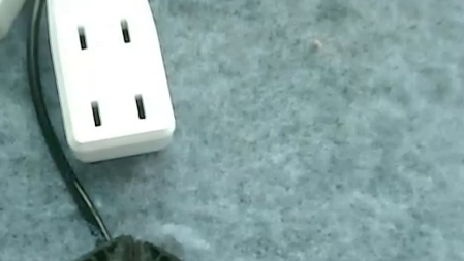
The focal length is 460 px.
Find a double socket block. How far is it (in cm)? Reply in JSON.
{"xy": [110, 65], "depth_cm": 12.7}
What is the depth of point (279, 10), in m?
0.153
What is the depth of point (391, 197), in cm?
14.4
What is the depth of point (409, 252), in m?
0.142
